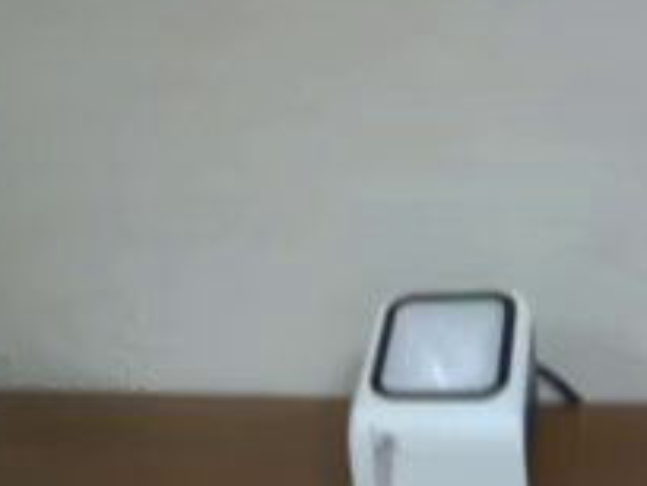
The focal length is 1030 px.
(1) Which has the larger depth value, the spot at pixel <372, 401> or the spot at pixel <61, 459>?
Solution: The spot at pixel <61, 459> is more distant.
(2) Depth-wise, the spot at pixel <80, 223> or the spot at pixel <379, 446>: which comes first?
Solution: Closer: the spot at pixel <379, 446>
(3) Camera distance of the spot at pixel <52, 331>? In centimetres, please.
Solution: Close to 78.8 centimeters.
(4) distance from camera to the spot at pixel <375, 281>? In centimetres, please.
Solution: I'd estimate 69.1 centimeters.
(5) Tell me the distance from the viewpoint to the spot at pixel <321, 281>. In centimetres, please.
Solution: Its depth is about 70.3 centimeters.
